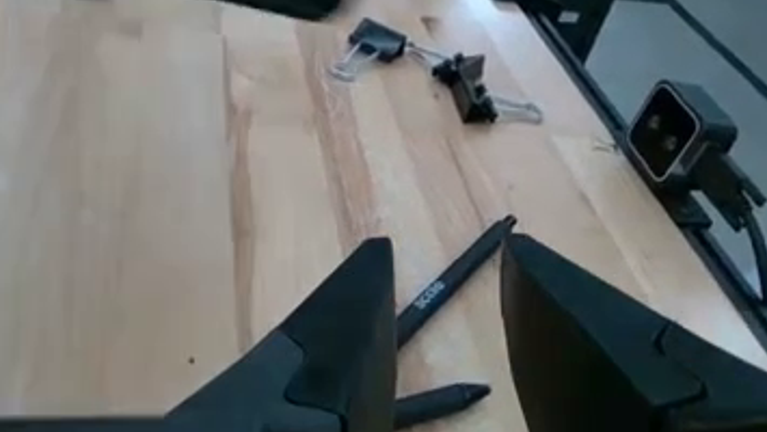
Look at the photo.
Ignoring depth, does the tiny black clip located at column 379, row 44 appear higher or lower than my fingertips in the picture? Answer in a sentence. The tiny black clip located at column 379, row 44 is higher in the picture.
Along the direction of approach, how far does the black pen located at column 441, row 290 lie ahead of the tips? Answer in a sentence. The gripper's remaining advance to be level with the black pen located at column 441, row 290 is 16.0 cm.
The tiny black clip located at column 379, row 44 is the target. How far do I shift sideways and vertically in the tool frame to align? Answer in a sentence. In gripper coordinates, pointing the fingers straight at the tiny black clip located at column 379, row 44 calls for a shift of 1.0 cm to the left and 4.2 cm down.
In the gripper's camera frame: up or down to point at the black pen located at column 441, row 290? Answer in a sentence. In the wrist camera frame, the gripper points at the black pen located at column 441, row 290 by going down.
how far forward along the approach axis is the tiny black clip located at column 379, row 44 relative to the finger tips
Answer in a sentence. In the gripper's forward direction, the gap from the tips to the tiny black clip located at column 379, row 44 measures 34.4 cm.
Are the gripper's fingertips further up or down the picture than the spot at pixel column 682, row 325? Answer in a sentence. The gripper's fingertips are further up in the picture.
